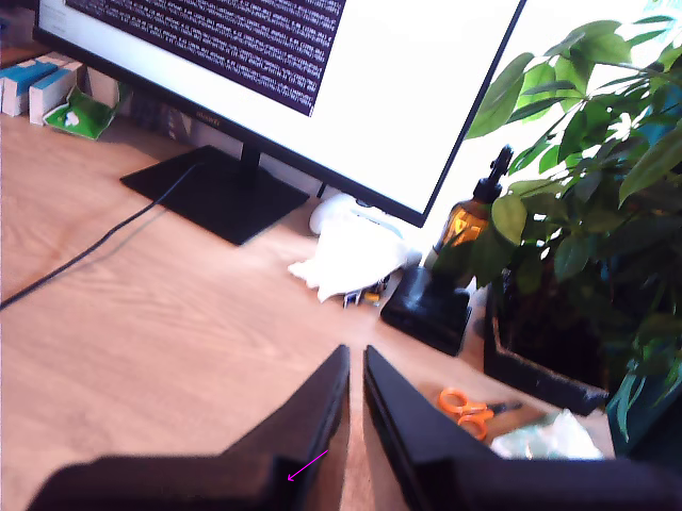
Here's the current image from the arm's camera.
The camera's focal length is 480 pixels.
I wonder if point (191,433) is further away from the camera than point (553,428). No.
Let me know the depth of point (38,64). ~27.9 inches.
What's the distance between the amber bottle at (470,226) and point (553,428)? ~9.3 inches.
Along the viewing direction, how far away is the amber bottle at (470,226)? ~22.7 inches.
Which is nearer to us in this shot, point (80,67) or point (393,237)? Point (393,237).
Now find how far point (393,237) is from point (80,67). ~22.1 inches.
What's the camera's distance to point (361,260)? ~22.3 inches.
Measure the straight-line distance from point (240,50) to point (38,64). ~15.2 inches.
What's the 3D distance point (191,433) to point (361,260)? ~10.6 inches.
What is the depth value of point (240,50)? ~20.7 inches.
